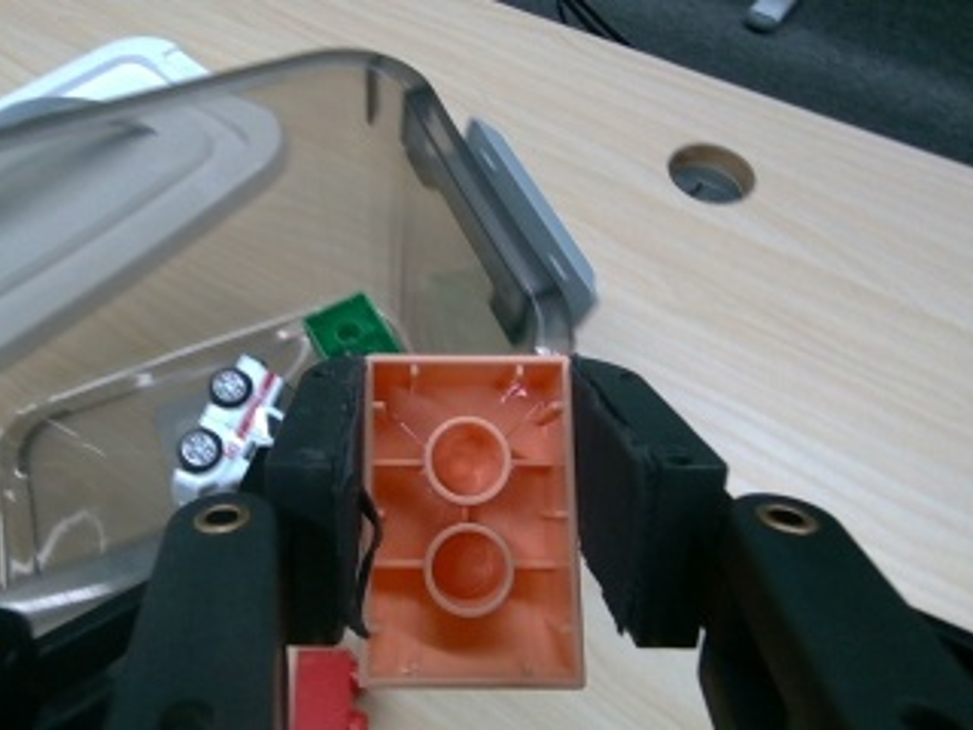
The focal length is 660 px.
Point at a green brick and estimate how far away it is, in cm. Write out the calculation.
Pixel: (354, 323)
Endpoints: (316, 352), (384, 318)
Apparent size = √((384 − 316)² + (352 − 318)²) = 76 px
True size ≈ 3.4 cm
Distance from the camera = focal length × true size / apparent size = 660 × 3.4 / 76 = 29.5 cm
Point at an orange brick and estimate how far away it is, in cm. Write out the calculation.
Pixel: (466, 518)
Endpoints: (378, 523), (573, 523)
Apparent size = 573 − 378 = 195 px
True size ≈ 2.7 cm
Distance from the camera = focal length × true size / apparent size = 660 × 2.7 / 195 = 9.1 cm
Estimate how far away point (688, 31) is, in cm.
145.6
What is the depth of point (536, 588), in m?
0.090
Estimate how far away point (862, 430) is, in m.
0.300
